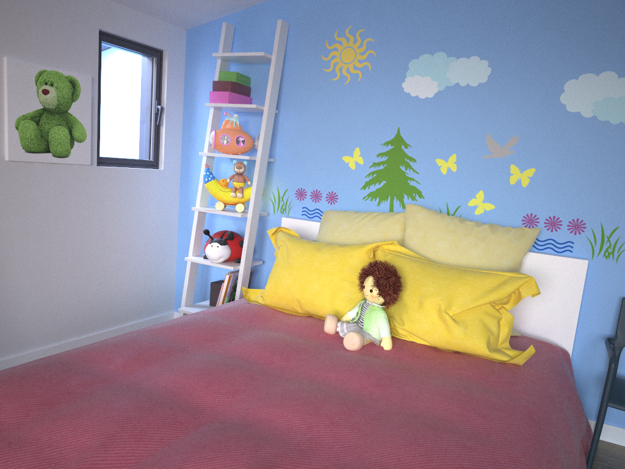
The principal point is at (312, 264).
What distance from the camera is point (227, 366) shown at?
5.47 ft

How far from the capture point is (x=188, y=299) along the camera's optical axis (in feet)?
10.3

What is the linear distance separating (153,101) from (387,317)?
6.79ft

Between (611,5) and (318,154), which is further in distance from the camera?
(318,154)

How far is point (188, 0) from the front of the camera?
287 centimetres

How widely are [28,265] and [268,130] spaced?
4.55 ft

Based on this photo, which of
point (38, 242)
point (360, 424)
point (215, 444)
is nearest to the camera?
point (215, 444)

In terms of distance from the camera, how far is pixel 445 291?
2.00 metres

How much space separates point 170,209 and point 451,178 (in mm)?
1749

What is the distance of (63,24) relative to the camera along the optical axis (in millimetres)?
2563

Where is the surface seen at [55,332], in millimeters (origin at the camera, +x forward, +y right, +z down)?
(2796, -1331, 353)

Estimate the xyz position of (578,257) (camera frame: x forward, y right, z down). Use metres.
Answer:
(2.42, 1.19, -0.03)

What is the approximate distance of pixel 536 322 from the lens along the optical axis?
2.45 meters

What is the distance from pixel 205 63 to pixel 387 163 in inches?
51.8

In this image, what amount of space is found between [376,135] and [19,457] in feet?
7.14

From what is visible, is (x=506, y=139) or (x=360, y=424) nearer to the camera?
(x=360, y=424)

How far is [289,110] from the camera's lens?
3.01 metres

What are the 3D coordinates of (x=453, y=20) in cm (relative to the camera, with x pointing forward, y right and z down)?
(255, 67, -115)

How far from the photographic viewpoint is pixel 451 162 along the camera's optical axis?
263 cm

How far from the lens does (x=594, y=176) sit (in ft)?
7.71

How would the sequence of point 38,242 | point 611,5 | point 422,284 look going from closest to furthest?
point 422,284, point 611,5, point 38,242

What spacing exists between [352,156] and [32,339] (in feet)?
6.14
